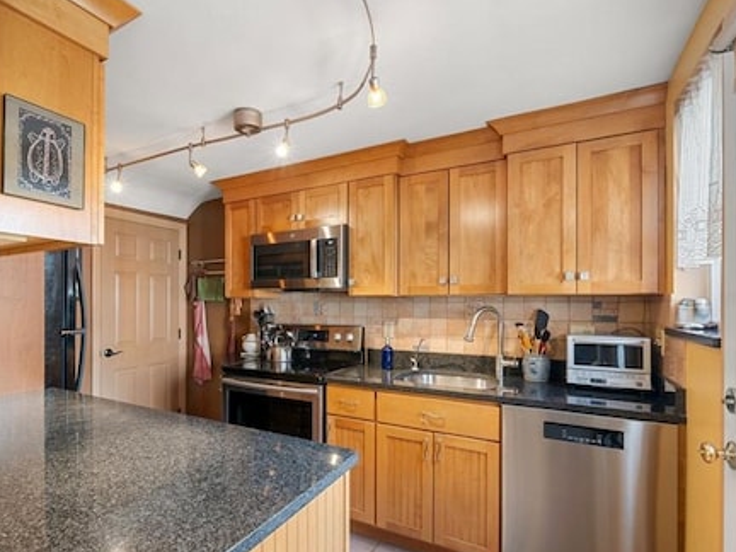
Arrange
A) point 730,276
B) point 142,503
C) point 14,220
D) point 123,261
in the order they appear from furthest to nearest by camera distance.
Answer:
point 123,261, point 730,276, point 14,220, point 142,503

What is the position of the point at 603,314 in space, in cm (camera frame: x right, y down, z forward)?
(124, 22, 252)

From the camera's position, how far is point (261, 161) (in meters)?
2.88

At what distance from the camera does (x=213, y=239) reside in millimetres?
3736

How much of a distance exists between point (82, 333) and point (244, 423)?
1135 millimetres

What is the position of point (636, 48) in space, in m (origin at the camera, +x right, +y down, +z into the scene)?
(0.97, -0.83, 1.83)

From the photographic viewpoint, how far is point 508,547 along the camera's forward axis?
2.04 meters

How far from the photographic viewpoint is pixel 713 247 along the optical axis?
1549mm

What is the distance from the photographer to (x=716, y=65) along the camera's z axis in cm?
155

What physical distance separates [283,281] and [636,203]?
1961 mm

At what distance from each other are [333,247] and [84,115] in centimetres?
175

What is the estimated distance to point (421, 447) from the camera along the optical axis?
226 cm

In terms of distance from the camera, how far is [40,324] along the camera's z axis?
67.6 inches

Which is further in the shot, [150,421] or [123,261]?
[123,261]

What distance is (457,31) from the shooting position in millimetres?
1624

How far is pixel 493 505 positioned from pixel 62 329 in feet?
7.80

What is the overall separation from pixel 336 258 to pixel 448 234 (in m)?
0.69

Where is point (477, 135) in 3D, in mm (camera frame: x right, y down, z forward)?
(576, -760, 2558)

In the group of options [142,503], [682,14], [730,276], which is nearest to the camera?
[142,503]

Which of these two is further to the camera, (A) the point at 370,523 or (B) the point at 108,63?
(A) the point at 370,523

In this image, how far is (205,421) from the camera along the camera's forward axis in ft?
4.65

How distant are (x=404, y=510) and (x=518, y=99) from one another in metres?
2.12

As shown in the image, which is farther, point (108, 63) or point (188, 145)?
point (188, 145)
